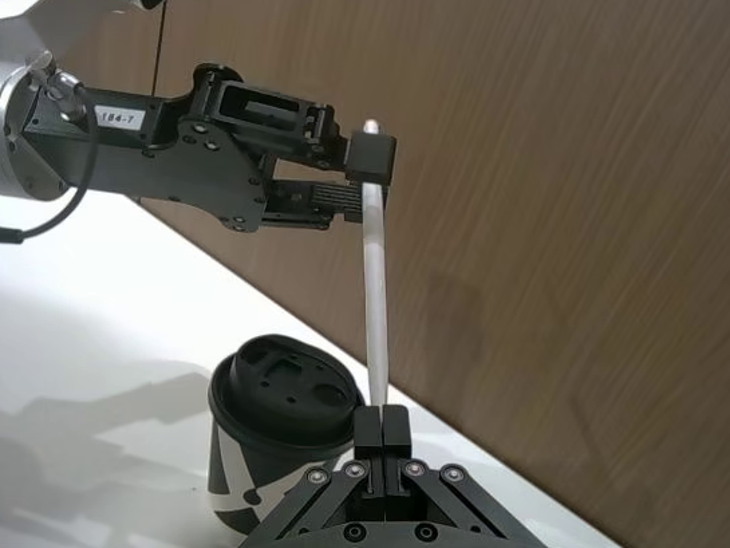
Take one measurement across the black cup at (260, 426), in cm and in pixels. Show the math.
Real size ≈ 9.5 cm
Edge pixels: (209, 467), (340, 364)
Size in pixels = √((340 - 209)² + (467 - 364)²) = 167 px
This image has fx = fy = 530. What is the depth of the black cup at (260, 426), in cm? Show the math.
Distance = focal length · real size / size in pixels = 530 · 9.5 / 167 = 30.1 cm
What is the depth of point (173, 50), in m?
0.606
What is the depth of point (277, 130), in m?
0.217
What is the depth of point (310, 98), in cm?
50.2
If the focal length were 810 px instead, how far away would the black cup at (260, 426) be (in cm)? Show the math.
Distance = focal length · real size / size in pixels = 810 · 9.5 / 167 = 46.1 cm
